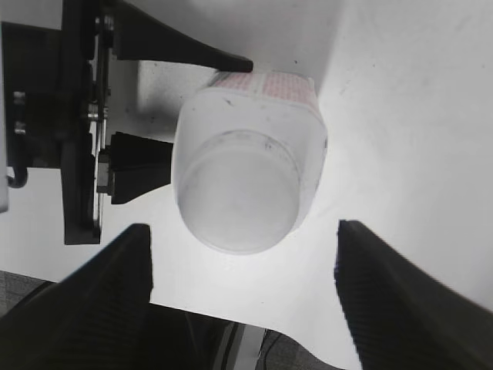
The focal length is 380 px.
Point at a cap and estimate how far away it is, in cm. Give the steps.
Location: (236, 192)
Opposite edges: (238, 131), (238, 253)
Size in pixels = 253 - 131 = 122 px
Real size: about 4.0 cm
Distance from the camera = focal length * real size / size in pixels = 380 * 4.0 / 122 = 12.5 cm
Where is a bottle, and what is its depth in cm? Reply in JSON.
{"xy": [309, 139], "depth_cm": 13.4}
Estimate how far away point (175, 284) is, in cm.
29.6
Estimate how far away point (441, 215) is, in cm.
24.4
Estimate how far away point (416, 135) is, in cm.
22.5
